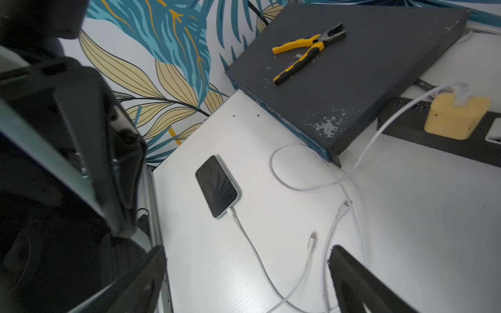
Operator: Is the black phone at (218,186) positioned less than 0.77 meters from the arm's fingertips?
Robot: Yes
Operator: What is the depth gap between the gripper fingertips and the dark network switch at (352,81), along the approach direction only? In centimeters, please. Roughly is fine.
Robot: That'd be 27 centimeters.
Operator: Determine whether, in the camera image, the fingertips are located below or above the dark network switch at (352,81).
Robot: The fingertips appear below the dark network switch at (352,81) in the camera image.
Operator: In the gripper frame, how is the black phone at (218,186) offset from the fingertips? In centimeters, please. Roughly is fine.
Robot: The fingertips will meet the black phone at (218,186) after a gripper-frame move of 7 centimeters to the left, 15 centimeters down and 27 centimeters forward.
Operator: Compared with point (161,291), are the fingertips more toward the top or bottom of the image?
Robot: The fingertips are closer to the top edge than point (161,291).
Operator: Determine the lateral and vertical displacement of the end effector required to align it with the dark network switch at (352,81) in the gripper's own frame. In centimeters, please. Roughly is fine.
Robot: Shift 19 centimeters to the right and 6 centimeters up.
